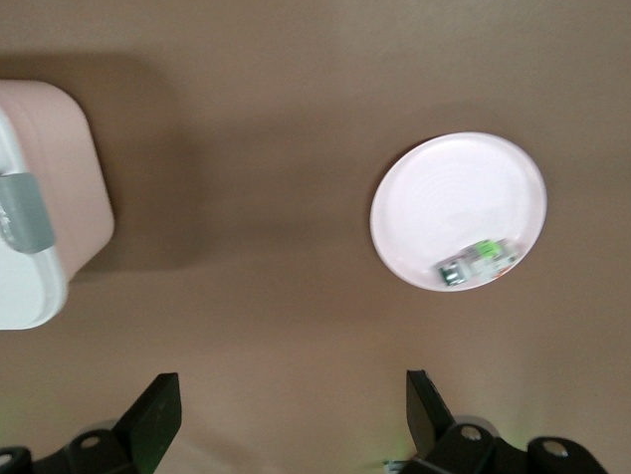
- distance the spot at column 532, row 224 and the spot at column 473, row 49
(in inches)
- 7.8 inches
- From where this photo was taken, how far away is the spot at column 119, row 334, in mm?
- 556 millimetres
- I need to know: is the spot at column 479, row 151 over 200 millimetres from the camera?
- yes
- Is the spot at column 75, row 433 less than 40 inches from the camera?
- yes
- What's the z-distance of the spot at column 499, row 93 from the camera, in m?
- 0.382 metres
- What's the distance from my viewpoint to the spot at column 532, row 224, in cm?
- 42.3 centimetres
